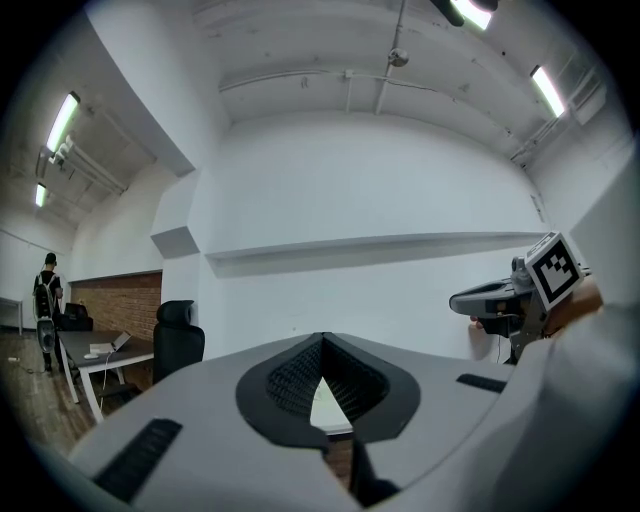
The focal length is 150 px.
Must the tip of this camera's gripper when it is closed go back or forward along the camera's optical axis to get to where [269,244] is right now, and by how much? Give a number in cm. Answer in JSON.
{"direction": "forward", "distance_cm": 79.6}

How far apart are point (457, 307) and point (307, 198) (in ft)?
3.235

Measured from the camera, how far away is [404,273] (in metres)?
1.026

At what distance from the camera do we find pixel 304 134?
3.896 feet

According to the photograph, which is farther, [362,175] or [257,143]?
[257,143]

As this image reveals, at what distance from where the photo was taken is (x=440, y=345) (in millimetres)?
893

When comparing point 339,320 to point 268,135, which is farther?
point 268,135

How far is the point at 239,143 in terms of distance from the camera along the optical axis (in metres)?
1.178

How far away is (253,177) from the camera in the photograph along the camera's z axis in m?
1.047

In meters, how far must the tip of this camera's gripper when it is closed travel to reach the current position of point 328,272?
0.919

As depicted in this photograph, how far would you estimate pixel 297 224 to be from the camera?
3.079 ft

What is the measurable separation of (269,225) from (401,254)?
3.164 feet

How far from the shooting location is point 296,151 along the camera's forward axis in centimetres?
112.0

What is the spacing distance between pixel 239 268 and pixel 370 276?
94.6 cm

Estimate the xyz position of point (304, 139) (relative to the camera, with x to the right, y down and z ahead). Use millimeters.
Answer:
(-152, -1063, 1166)

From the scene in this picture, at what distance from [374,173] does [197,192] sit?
1322 millimetres

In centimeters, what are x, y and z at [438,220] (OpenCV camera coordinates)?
(88.1, -27.1, 95.5)

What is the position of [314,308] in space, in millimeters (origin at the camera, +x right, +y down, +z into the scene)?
(-45, 347, 971)

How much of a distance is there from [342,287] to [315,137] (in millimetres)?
1327

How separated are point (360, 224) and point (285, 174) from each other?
0.679m

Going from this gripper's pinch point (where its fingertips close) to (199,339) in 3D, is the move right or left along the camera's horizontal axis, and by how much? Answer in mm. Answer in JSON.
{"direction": "left", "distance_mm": 661}

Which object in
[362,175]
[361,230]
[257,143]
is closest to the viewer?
[361,230]

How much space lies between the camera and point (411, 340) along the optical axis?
0.912 metres

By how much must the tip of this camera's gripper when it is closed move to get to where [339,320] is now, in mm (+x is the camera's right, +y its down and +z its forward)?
(113, 373, 843)

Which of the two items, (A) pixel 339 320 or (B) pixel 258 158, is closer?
(A) pixel 339 320

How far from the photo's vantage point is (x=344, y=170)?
41.68 inches

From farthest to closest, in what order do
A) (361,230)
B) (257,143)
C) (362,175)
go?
1. (257,143)
2. (362,175)
3. (361,230)
